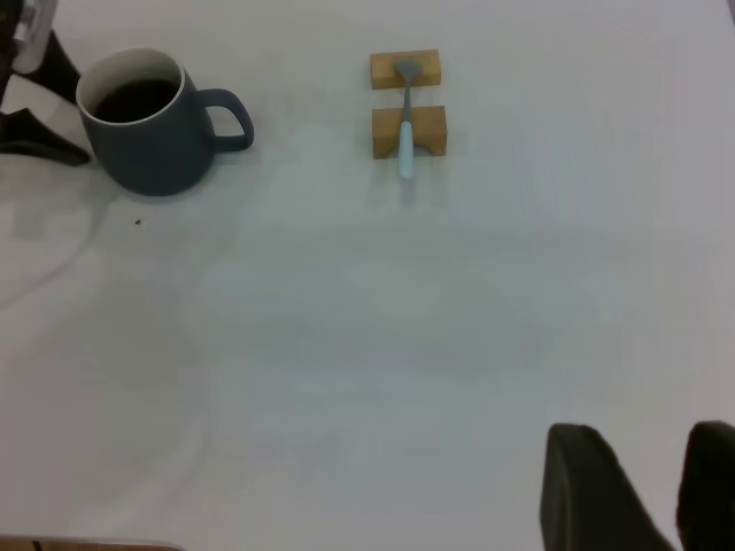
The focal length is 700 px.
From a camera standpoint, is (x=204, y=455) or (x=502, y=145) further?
(x=502, y=145)

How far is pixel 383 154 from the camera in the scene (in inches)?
23.03

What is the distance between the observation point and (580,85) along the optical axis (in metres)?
0.623

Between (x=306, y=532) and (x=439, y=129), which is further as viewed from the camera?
(x=439, y=129)

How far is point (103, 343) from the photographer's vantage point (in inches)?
20.09

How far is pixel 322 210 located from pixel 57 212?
21.2cm

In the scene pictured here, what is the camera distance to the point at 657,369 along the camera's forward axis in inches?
19.44

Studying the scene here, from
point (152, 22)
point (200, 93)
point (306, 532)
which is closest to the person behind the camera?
point (306, 532)

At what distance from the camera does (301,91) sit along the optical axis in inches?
24.64

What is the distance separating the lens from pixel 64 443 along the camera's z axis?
47.5cm

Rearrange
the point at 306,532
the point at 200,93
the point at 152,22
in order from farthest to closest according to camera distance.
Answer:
the point at 152,22 → the point at 200,93 → the point at 306,532

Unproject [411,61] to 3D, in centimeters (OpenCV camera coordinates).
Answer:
(4.4, -19.6, 62.2)

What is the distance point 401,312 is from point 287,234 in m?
0.112

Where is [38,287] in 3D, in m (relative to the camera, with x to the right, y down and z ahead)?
(-0.245, 0.004, 0.534)

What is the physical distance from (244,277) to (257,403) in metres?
0.103

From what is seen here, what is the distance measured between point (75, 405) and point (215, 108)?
0.281 metres

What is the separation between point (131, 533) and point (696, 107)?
558 millimetres

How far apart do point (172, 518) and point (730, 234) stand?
45.8 cm

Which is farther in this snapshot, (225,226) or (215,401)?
(225,226)

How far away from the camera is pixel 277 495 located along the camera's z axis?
456 millimetres

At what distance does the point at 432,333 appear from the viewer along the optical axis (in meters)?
0.510

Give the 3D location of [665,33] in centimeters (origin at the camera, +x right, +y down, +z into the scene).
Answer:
(28.1, -23.0, 65.2)

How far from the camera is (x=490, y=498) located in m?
0.453
